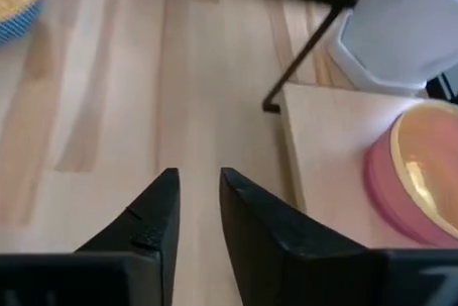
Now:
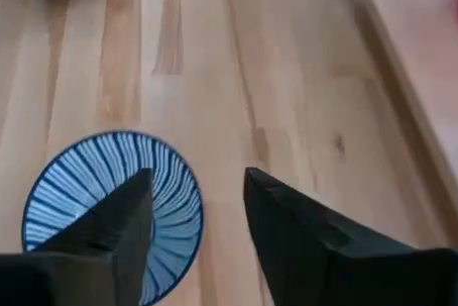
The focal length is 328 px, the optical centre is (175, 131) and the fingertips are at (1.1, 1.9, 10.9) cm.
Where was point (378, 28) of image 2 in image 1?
[291, 158]
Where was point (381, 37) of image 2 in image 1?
[292, 167]
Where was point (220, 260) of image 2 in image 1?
out of view
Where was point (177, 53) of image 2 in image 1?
[92, 146]
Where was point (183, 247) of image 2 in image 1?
out of view
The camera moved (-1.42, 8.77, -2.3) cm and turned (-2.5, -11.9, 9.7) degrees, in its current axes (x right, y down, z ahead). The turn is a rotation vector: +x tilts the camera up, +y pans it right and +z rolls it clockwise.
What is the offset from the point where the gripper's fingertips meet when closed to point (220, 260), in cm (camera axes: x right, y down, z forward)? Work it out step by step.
In image 1: out of view, so can't triangulate
Depth: about 23.9 cm
Right of the camera = (x - centre x) * depth / focal length = (220 - 175) * 23.9 / 328 = 3.3 cm
Down from the camera = (y - centre y) * depth / focal length = (260 - 131) * 23.9 / 328 = 9.4 cm
Offset = (right, down, depth) - fingertips = (3.3, 9.4, 23.9) - (1.1, 1.9, 10.9) = (2.2, 7.5, 13.0) cm
Between the fingers? no
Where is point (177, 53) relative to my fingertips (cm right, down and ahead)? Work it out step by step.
In image 1: (92, 146)
Lens distortion: small
Corrected for the turn = (92, 146) rotated by (2.5, 11.9, -9.7) degrees = (164, 139)
Shift in y = 139 - 53 = 86 px
Pixels from centre = 139 - 131 = 8 px
Depth = (focal length * move down - pixels from centre * move ahead) / shift = (328 * 8.77 - 8 * (-2.3)) / 86 = (2876.56 - (-18.4)) / 86 = 2894.96 / 86 = 33.7 cm
Right of the camera = (x - centre x) * depth / focal length = (177 - 175) * 33.7 / 328 = 0.2 cm
Down from the camera = (y - centre y) * depth / focal length = (53 - 131) * 33.7 / 328 = -8.0 cm
Offset = (right, down, depth) - fingertips = (0.2, -8.0, 33.7) - (1.1, 1.9, 10.9) = (-0.9, -9.9, 22.8) cm
Between the fingers? no
